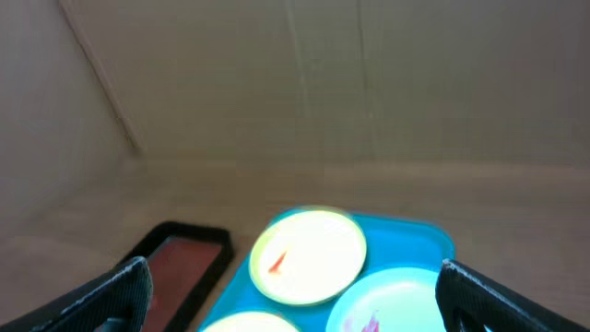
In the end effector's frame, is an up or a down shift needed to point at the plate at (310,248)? down
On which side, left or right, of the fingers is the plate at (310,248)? right
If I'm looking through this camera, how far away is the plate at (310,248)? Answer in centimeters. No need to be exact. about 49 cm
